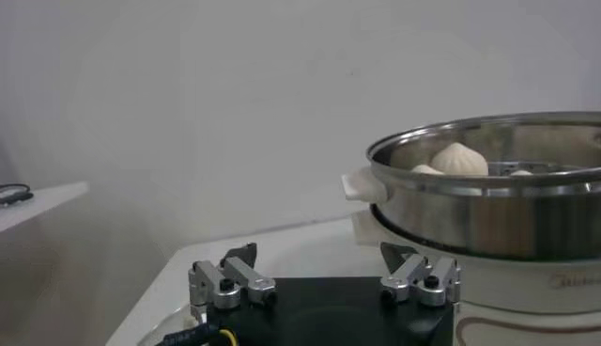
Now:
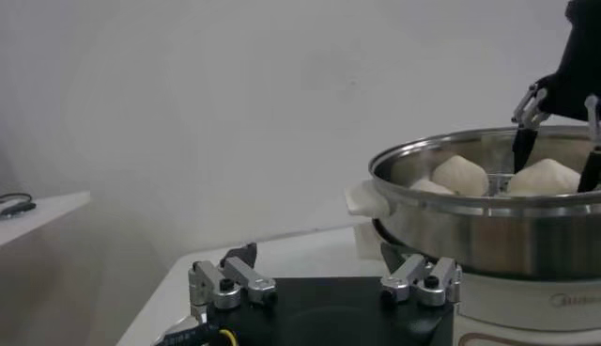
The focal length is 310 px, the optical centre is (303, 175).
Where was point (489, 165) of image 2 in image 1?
[489, 153]
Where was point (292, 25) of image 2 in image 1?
[290, 14]
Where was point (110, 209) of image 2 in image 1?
[108, 200]
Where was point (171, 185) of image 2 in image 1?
[169, 177]
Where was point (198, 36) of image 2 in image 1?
[196, 25]
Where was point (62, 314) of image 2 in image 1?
[61, 306]
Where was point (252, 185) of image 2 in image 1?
[250, 177]
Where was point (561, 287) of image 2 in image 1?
[560, 268]
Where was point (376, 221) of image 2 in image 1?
[373, 207]
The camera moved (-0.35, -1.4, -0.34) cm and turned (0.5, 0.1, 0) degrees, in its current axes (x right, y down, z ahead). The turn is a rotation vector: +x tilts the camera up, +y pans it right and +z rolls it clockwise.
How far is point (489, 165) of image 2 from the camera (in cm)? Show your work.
Match in image 1: (489, 153)
Lens distortion: small
Without the rotation = (489, 153) rotated by (-0.5, -0.1, 0) degrees = (488, 156)
Parallax in y = 156 - 165 = -9 px, too small to triangulate
Estimated depth ≈ 46.3 cm
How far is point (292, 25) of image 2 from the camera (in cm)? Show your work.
Match in image 1: (290, 14)
Lens distortion: small
Without the rotation = (290, 14) rotated by (-0.5, -0.1, 0) degrees = (290, 17)
Parallax in y = 17 - 25 = -8 px, too small to triangulate
Estimated depth ≈ 62.2 cm
